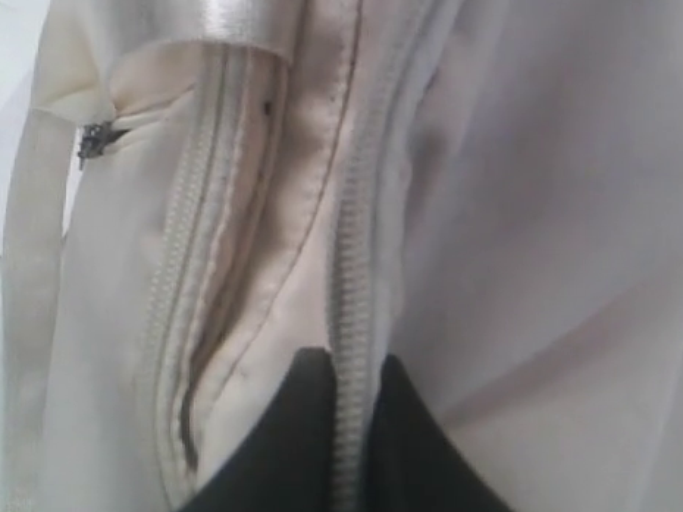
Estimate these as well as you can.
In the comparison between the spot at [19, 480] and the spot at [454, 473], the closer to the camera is the spot at [454, 473].
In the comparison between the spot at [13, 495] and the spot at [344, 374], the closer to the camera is the spot at [344, 374].
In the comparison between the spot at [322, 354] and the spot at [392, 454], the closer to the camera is the spot at [392, 454].
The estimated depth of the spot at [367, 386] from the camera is 103 millimeters.
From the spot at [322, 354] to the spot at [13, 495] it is 186 millimeters.
